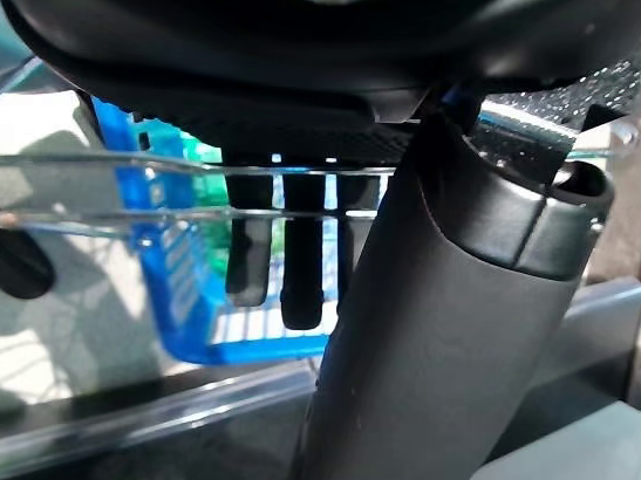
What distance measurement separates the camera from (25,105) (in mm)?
433

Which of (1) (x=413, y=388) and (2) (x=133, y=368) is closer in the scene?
(1) (x=413, y=388)

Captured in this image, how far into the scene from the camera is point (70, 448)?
16.28 inches

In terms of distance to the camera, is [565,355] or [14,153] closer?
[14,153]

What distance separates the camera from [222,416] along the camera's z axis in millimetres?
449

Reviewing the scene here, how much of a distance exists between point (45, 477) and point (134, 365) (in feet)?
0.49

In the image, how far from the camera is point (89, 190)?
1.530 ft

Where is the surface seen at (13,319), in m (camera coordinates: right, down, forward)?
(-0.358, 0.093, 0.462)

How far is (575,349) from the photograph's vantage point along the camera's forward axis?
2.084 feet

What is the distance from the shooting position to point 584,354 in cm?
64.7

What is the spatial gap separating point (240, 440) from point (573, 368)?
58.1cm

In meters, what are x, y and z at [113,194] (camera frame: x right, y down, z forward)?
(-0.249, -0.054, 0.475)

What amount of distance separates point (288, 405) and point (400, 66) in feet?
1.60

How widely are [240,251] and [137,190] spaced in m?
0.15

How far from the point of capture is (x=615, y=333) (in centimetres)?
66.7

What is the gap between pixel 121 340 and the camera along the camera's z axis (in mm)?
511

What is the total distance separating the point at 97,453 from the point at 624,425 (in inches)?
35.88

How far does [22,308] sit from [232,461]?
1.009ft

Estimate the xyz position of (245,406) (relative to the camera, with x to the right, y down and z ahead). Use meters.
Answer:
(-0.089, 0.200, 0.455)

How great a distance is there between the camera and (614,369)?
0.70 metres

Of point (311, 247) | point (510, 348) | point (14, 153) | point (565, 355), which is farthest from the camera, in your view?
point (565, 355)

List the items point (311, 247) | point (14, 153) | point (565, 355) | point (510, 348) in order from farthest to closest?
1. point (565, 355)
2. point (14, 153)
3. point (311, 247)
4. point (510, 348)
